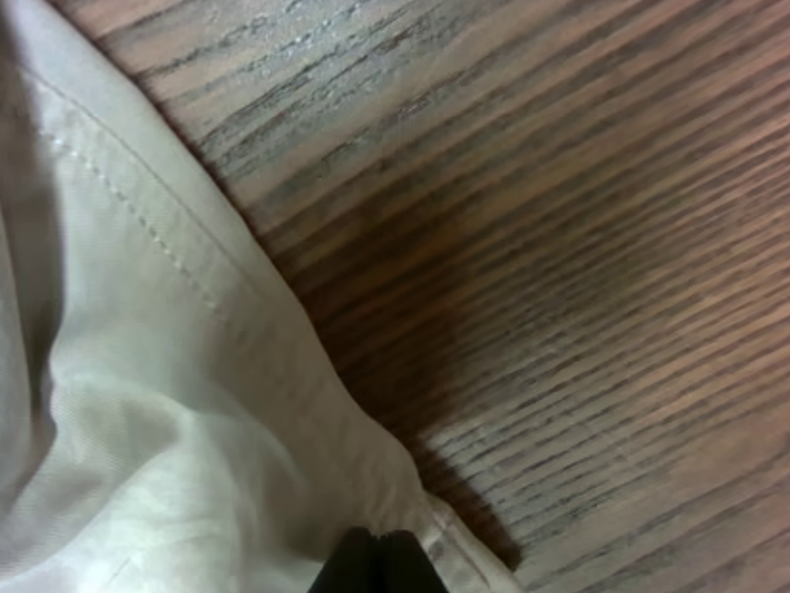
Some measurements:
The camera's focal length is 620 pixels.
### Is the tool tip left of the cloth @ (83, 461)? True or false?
false

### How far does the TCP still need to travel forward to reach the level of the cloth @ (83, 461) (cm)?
1.7 centimetres

